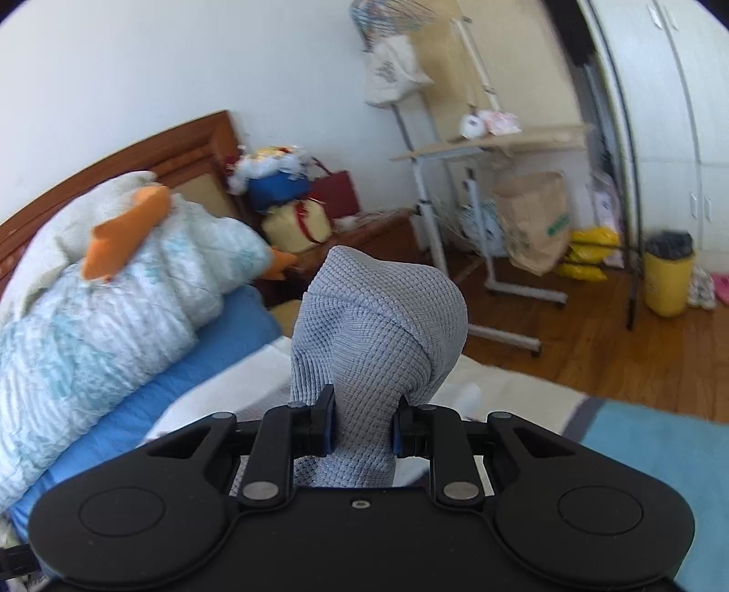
<question>how far away is the spot at pixel x=566, y=297 from the camera in this shot</question>
<answer>approximately 110.3 centimeters</answer>
<question>camera to the spot at pixel x=613, y=234 distance pls</question>
<answer>approximately 110.9 centimeters</answer>
<question>Tell me how far into the scene the spot at pixel x=166, y=241 sits, measured from the camera.</question>
<answer>approximately 44.2 centimeters</answer>
<question>What distance separates the spot at pixel x=475, y=229 from the camera?</question>
<answer>approximately 131.5 centimeters</answer>
<question>How far is the spot at pixel x=613, y=234 located from the spot at pixel x=522, y=456?</question>
<answer>approximately 151.2 centimeters</answer>
